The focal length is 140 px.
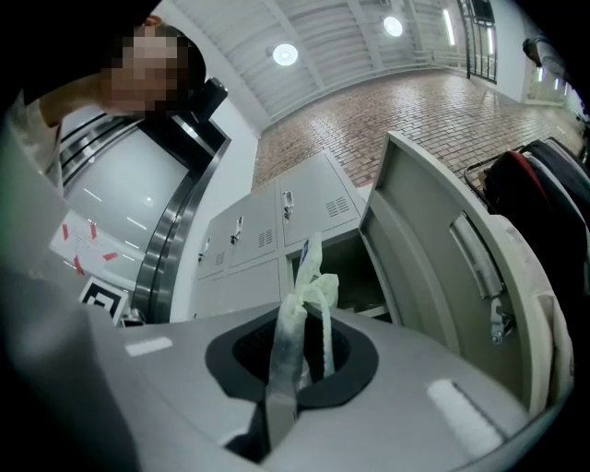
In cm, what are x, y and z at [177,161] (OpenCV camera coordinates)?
(-114.3, -69.7, 100.2)

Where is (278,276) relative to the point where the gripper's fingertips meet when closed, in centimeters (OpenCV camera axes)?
(-4.8, 7.7, 31.3)

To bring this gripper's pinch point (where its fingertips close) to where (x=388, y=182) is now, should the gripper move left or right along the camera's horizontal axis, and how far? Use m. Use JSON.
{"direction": "right", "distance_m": 0.174}

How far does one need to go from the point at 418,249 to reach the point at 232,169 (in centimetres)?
182.3

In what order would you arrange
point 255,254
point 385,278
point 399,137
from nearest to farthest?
point 399,137 < point 385,278 < point 255,254

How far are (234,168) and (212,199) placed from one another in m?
0.727

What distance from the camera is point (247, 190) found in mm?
1638

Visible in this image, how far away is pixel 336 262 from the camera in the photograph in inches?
19.79

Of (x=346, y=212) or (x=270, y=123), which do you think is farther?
(x=270, y=123)

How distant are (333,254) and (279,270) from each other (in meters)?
0.184

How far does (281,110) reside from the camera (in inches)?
114.01

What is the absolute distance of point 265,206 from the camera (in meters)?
0.629

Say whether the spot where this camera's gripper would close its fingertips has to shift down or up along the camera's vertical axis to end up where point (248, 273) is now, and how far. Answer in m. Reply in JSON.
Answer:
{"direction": "down", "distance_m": 0.091}

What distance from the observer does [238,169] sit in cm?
162.1

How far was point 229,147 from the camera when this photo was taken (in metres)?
1.599

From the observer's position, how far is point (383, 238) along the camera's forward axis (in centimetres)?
27.1

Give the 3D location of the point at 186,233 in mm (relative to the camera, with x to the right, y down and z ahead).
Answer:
(-681, -4, 732)

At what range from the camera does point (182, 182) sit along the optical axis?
1008 mm

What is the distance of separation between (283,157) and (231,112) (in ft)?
5.924

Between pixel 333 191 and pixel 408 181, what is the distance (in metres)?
0.319

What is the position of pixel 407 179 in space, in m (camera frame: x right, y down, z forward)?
(0.164, -0.082, 0.167)

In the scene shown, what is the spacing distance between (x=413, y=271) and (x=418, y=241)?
4.7cm

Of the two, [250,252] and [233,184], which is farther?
[233,184]

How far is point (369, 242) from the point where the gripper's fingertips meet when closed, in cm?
29.5

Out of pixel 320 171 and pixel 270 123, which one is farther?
pixel 270 123

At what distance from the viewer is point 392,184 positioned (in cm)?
21.0

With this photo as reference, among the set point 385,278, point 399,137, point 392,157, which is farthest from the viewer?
point 385,278
